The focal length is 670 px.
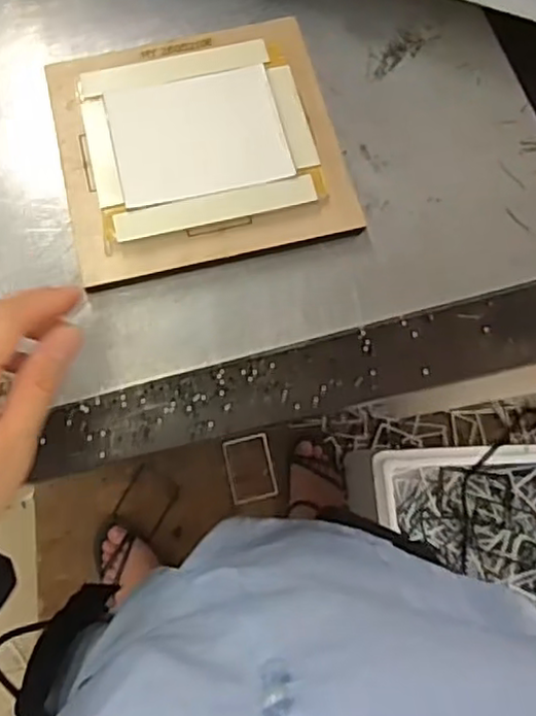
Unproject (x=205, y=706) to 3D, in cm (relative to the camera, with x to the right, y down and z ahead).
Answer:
(-2.6, 12.6, 28.3)

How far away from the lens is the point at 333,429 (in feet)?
4.490

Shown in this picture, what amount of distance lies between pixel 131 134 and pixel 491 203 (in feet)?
0.780

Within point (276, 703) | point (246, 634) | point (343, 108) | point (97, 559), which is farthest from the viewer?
point (97, 559)

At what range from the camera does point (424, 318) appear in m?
0.463

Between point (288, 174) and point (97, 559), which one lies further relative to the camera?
point (97, 559)

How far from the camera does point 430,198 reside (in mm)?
443

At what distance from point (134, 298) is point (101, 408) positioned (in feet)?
0.241

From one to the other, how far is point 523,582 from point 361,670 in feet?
3.524

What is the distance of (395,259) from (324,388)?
0.094 meters

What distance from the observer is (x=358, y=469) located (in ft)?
4.432

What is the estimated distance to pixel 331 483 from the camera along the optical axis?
1.345m

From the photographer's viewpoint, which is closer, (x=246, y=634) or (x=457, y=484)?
(x=246, y=634)

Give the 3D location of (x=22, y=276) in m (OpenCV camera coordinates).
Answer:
(-0.156, -0.051, 0.409)

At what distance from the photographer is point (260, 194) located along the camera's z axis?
40.3cm

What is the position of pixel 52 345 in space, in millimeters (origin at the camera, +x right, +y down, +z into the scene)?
(-102, -6, 312)

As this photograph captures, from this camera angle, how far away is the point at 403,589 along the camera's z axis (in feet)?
1.532

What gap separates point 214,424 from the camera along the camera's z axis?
436 millimetres

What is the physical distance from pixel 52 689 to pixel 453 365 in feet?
1.030

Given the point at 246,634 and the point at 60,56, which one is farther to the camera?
the point at 60,56

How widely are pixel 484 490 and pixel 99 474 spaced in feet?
2.231

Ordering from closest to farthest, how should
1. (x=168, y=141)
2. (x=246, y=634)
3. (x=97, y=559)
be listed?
(x=246, y=634) < (x=168, y=141) < (x=97, y=559)

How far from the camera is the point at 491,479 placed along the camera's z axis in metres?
1.301
